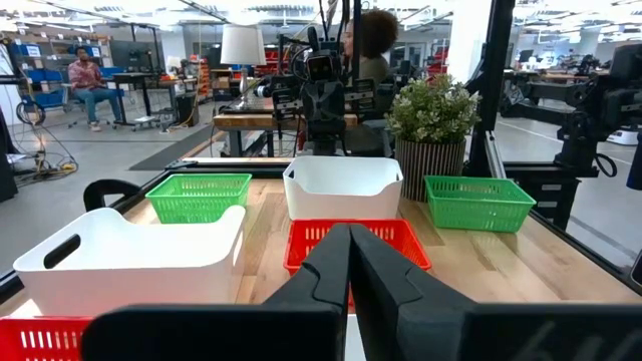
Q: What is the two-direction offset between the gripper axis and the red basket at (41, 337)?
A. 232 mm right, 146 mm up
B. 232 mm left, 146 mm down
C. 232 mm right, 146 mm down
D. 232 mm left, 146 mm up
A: B
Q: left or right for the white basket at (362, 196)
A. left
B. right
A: B
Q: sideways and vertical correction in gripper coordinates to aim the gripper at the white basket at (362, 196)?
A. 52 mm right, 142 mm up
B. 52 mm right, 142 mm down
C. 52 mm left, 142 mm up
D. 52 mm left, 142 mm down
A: B
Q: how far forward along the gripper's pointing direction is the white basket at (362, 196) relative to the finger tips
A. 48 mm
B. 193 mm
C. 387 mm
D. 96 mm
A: C
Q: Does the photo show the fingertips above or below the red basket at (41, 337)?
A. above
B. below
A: A
